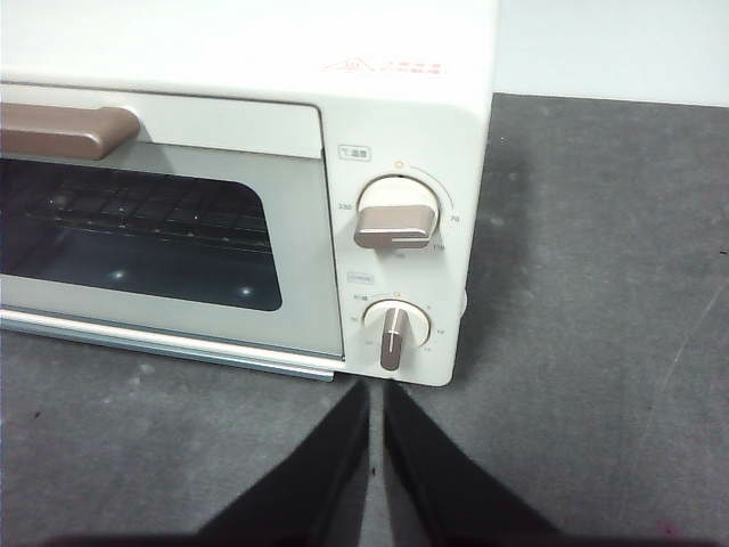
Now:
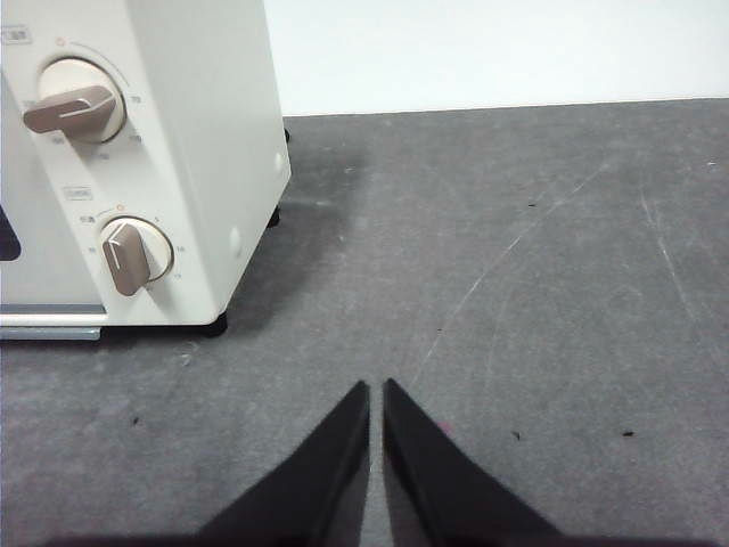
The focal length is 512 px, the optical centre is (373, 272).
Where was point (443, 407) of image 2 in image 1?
[668, 505]
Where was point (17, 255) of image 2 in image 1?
[277, 308]
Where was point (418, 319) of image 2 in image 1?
[625, 391]
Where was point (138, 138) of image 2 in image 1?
[442, 247]
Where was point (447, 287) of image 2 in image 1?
[648, 354]
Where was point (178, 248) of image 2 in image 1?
[437, 331]
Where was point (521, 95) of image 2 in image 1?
[693, 91]
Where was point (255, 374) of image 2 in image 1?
[474, 435]
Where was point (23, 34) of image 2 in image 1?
[364, 153]
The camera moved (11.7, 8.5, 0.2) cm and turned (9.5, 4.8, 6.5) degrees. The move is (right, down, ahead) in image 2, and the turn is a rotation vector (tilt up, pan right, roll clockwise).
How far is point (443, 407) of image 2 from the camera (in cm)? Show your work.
Same point in image 1: (668, 505)
Lens distortion: small
Corrected for the turn = (668, 505) rotated by (-9.5, -4.8, -6.5) degrees = (666, 567)
Shift in x = 666 − 443 = 223 px
Pixels from centre = 666 − 373 = 293 px
Depth = (focal length × move right − pixels from centre × move ahead) / shift = (512 × 11.7 − 293 × 0.2) / 223 = (5990.4 − 58.6) / 223 = 5931.8 / 223 = 26.6 cm
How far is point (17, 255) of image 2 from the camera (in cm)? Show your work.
Same point in image 1: (277, 308)
Lens distortion: small
Corrected for the turn = (277, 308) rotated by (-9.5, -4.8, -6.5) degrees = (238, 410)
Shift in x = 238 − 17 = 221 px
Pixels from centre = 238 − 373 = -135 px
Depth = (focal length × move right − pixels from centre × move ahead) / shift = (512 × 11.7 − (-135) × 0.2) / 221 = (5990.4 − (-27)) / 221 = 6017.4 / 221 = 27.2 cm
